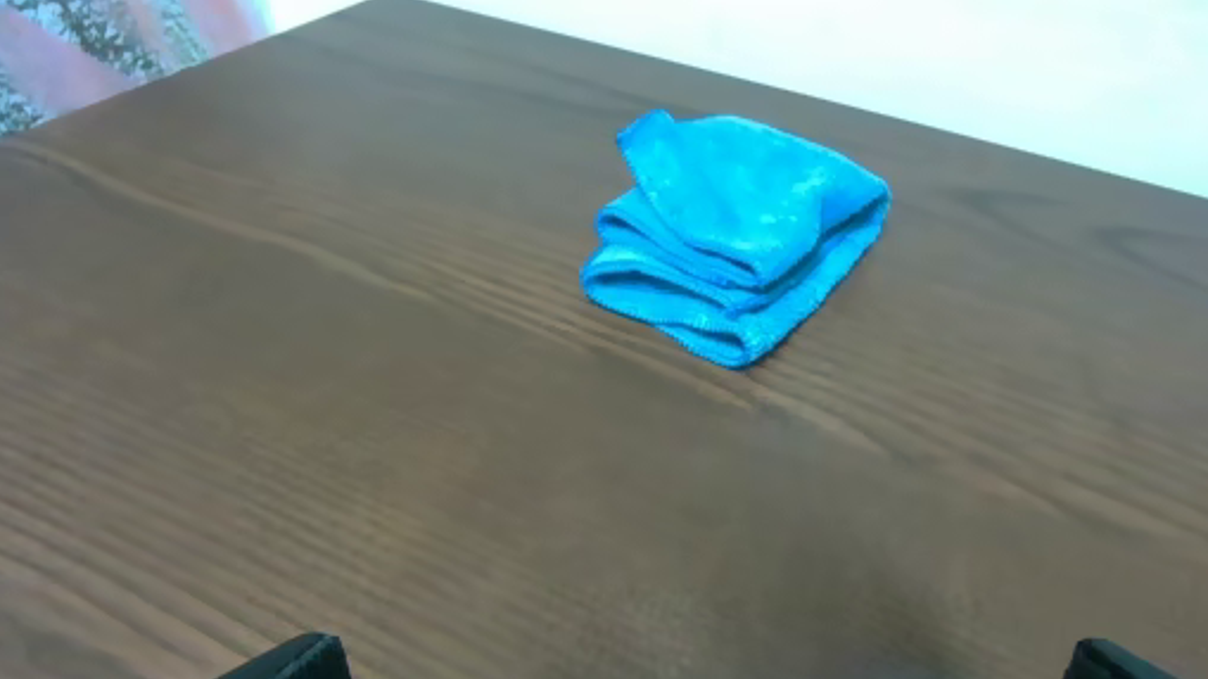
How wide is the cloth at <744, 226> where the fingers would close on it in centimeters? Just the number.
Answer: 11.2
What depth would a depth sensor at the camera report for the cloth at <744, 226> in centimeters? Just the number.
Answer: 36.4
